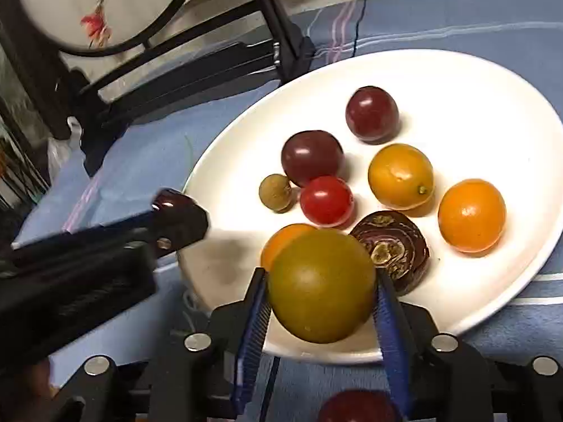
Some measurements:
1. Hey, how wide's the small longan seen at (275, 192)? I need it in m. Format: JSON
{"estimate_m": 0.023}
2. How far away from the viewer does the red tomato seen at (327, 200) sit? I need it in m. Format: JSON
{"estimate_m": 0.191}
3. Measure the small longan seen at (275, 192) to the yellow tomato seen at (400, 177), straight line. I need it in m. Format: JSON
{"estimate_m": 0.084}
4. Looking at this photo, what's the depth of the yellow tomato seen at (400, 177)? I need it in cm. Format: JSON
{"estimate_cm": 17.6}
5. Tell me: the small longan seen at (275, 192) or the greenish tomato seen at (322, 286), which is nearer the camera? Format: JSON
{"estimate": "greenish tomato"}
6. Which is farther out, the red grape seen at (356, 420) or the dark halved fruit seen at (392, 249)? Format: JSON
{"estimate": "dark halved fruit"}
